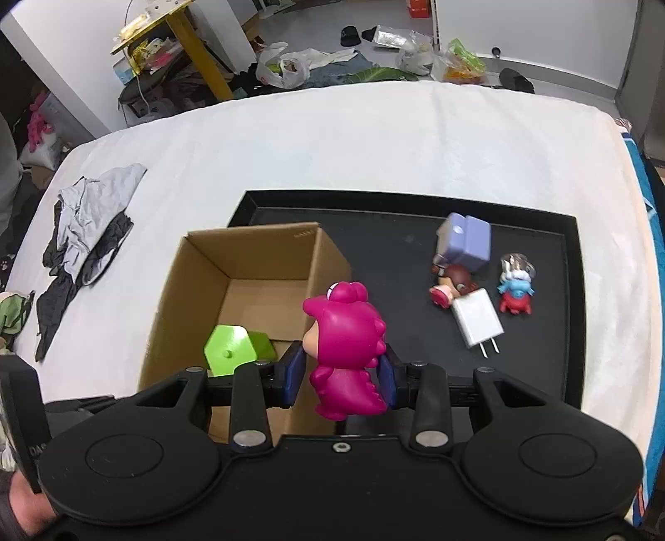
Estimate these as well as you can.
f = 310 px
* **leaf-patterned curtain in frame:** N
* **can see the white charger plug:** Y
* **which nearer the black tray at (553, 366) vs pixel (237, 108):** The black tray at (553, 366)
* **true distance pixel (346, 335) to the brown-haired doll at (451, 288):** 19.4 cm
